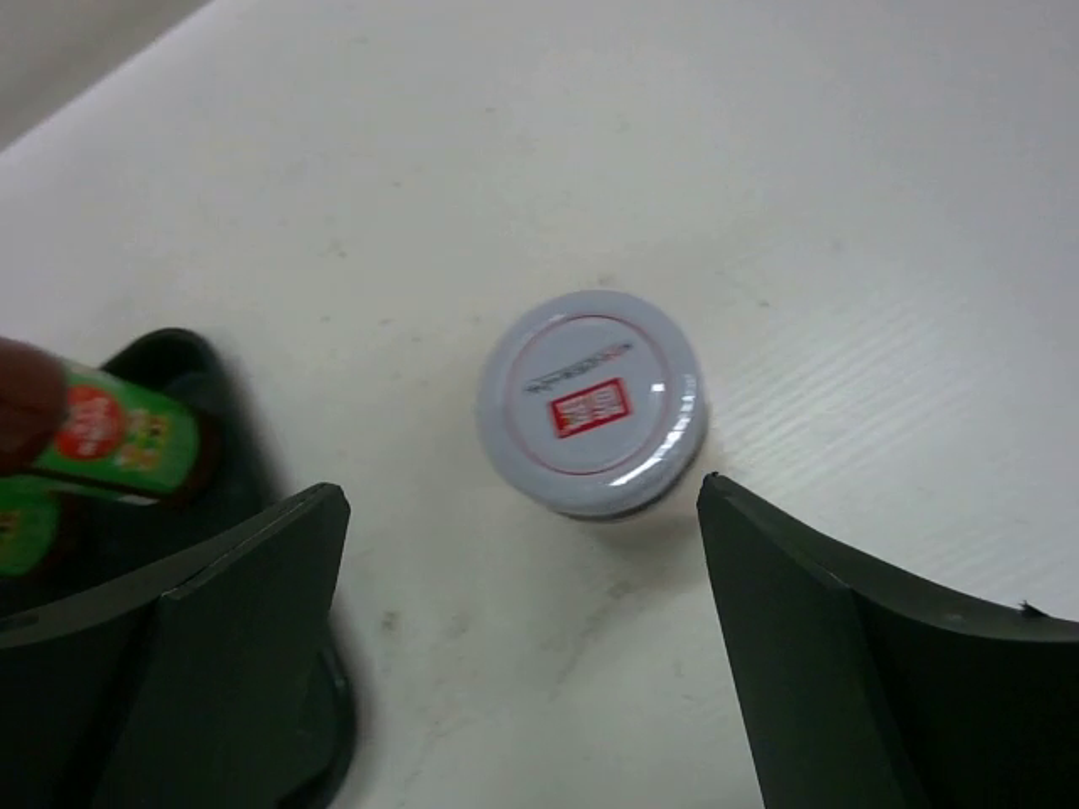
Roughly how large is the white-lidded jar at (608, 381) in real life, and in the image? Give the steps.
Actual span ≈ 6.0 cm
Opposite edges: (532, 497), (657, 309)
Span in the image = sqrt((657 - 532)^2 + (497 - 309)^2) = 226 px
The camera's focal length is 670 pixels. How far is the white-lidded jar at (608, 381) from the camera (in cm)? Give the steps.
Depth = focal length * actual span / span in the image = 670 * 6.0 / 226 = 17.8 cm
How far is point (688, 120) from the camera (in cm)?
30.2
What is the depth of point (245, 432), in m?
0.297
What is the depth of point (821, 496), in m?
0.239
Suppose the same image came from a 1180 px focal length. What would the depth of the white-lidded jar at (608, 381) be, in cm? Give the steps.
Depth = focal length * actual span / span in the image = 1180 * 6.0 / 226 = 31.3 cm
